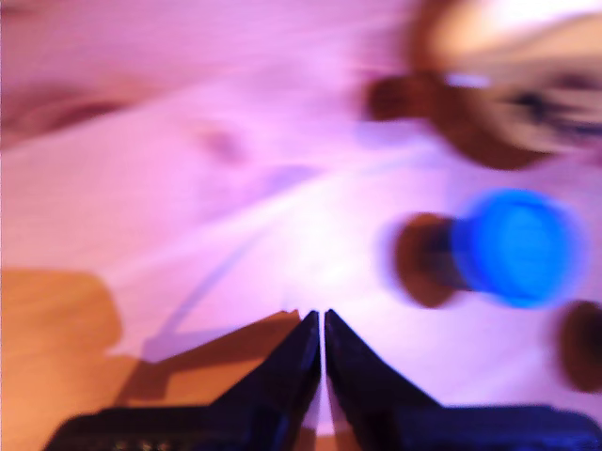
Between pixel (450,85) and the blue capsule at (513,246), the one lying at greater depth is pixel (450,85).
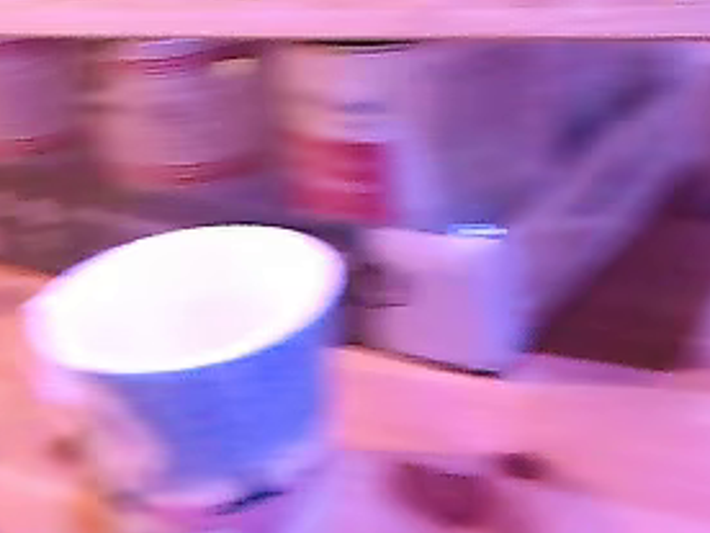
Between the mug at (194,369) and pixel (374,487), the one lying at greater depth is pixel (374,487).
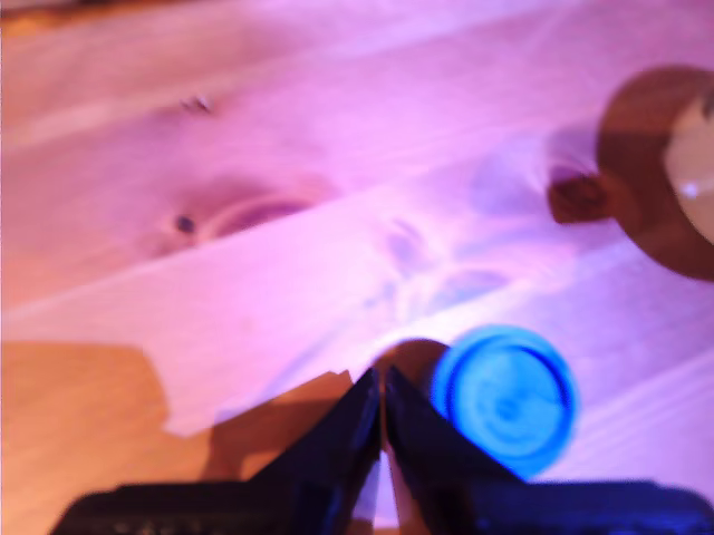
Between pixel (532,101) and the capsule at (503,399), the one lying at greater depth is pixel (532,101).
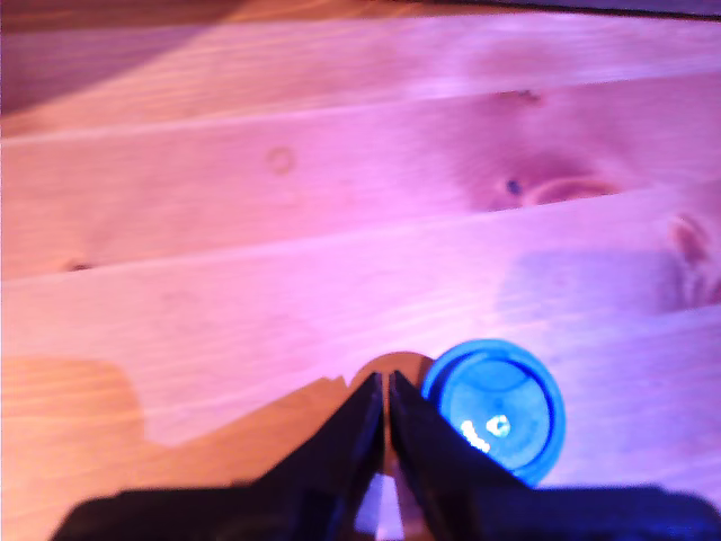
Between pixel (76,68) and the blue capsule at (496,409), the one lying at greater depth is pixel (76,68).
